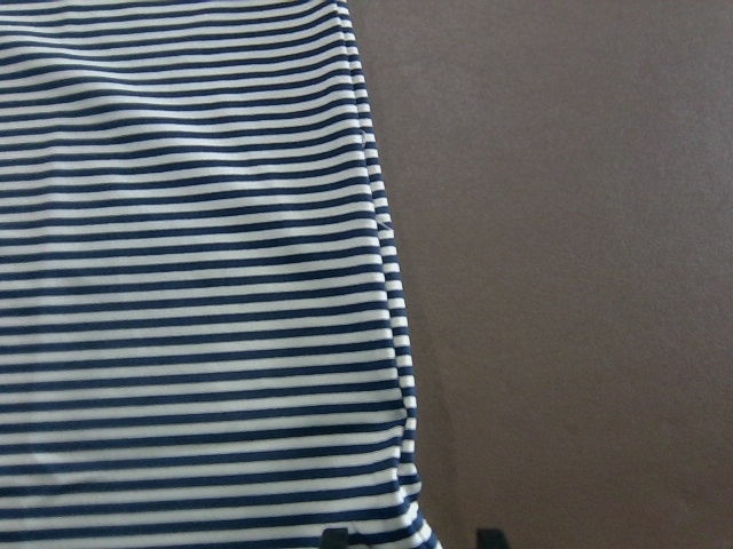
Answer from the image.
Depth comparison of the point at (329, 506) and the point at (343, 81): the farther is the point at (343, 81).
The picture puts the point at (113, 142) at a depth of 0.20 m.
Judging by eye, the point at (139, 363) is 0.17 m from the camera.
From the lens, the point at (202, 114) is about 0.20 m away.
